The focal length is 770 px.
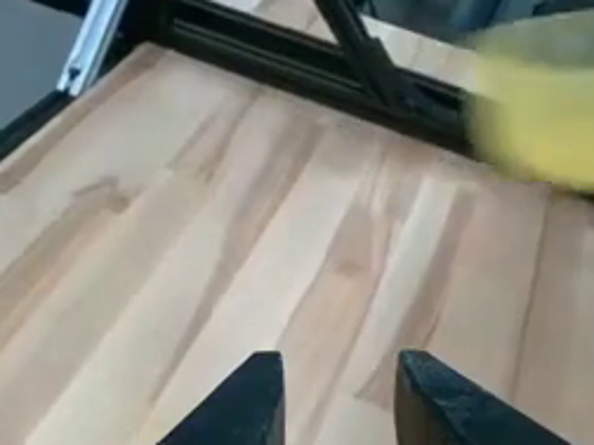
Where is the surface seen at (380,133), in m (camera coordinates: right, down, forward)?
(0.069, -0.074, 0.646)

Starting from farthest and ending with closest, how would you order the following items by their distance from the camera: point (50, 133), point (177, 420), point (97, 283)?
point (50, 133), point (97, 283), point (177, 420)

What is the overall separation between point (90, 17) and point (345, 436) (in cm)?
39.3

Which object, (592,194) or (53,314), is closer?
(53,314)

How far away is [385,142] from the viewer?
636mm

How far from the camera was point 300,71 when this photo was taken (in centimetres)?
65.9

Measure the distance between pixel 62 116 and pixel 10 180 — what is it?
0.082 meters

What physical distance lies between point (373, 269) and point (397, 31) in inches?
13.49

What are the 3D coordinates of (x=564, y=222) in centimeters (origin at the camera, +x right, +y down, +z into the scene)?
(20.9, 0.0, 60.3)

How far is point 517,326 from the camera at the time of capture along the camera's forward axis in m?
0.507

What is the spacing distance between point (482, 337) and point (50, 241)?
281mm

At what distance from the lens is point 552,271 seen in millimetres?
556

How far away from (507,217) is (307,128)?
173 millimetres

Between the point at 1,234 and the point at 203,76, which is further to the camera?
the point at 203,76

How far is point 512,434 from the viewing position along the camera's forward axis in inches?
3.09

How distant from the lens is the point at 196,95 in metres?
0.631

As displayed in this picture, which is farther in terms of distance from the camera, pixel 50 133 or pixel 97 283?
pixel 50 133

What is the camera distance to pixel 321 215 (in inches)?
21.71

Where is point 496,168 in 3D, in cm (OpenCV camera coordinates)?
(16.4, -4.4, 64.0)

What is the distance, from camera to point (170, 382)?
0.419 meters

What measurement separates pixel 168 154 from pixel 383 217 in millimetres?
164

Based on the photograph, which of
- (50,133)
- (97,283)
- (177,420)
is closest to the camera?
(177,420)

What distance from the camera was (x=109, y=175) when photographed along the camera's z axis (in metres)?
0.537
